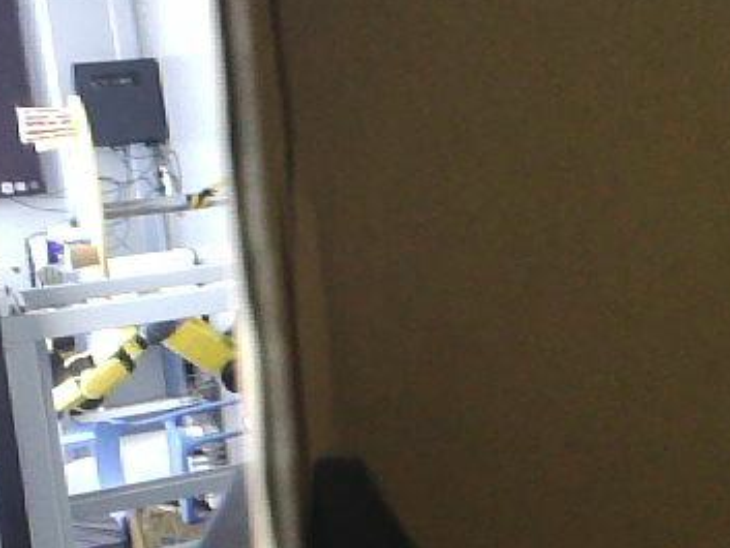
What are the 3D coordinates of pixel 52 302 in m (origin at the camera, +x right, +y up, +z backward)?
(-0.615, -0.057, -1.979)

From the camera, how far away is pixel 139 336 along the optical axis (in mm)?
3554

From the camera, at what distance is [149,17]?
6088mm

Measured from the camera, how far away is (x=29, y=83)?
6.06m

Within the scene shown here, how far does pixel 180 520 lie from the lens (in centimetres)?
456.9

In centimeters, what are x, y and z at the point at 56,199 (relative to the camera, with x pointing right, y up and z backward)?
(-190.8, 46.3, -622.1)

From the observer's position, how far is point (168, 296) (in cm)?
176.9

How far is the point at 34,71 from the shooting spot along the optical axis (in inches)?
238.70

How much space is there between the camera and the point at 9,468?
5.456ft

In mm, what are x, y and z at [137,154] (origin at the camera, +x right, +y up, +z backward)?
(-1420, 751, -6296)

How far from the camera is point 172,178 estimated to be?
6.27 m

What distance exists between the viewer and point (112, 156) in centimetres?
624.1

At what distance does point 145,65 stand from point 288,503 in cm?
636.4
